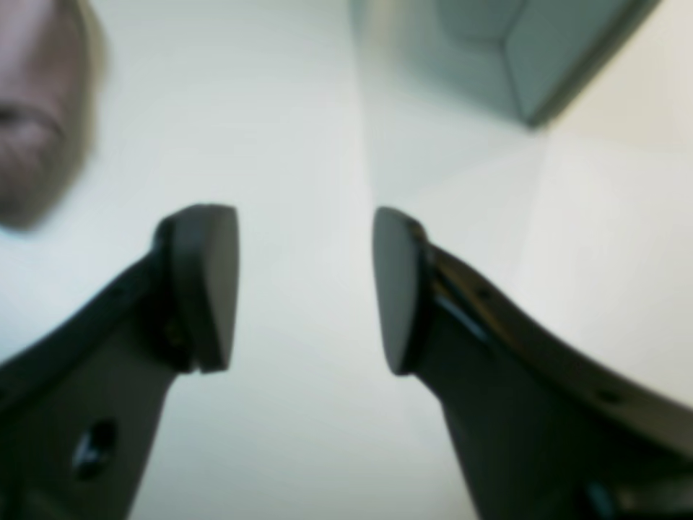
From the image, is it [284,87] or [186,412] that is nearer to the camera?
[186,412]

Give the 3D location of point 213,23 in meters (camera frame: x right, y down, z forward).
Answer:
(-0.127, -0.226, 0.365)

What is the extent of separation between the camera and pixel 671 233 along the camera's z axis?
0.375 m

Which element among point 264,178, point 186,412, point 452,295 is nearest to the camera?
point 452,295

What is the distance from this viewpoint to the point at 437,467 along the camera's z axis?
0.260 meters

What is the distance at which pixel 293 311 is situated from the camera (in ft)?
0.910

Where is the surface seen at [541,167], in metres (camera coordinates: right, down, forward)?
(0.173, -0.083, 0.374)

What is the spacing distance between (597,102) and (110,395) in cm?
48.7

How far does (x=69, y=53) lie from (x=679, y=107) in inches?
22.65

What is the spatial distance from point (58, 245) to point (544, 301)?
362mm

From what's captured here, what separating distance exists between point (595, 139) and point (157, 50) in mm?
415

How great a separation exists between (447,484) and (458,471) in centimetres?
1.1

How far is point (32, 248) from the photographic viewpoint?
0.830 feet

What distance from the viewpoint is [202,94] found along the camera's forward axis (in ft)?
1.085

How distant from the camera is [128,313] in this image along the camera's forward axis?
0.237 feet

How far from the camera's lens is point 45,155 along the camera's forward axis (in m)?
0.268

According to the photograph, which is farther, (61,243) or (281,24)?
(281,24)

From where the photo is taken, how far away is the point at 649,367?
32.0 centimetres

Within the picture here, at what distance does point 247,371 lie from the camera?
25.6 centimetres

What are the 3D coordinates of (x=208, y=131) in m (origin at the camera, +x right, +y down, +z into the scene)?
(-0.115, -0.107, 0.318)

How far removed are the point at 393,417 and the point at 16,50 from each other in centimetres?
37.0

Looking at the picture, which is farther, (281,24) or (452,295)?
(281,24)

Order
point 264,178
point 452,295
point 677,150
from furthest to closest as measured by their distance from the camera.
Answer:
point 677,150 > point 264,178 > point 452,295
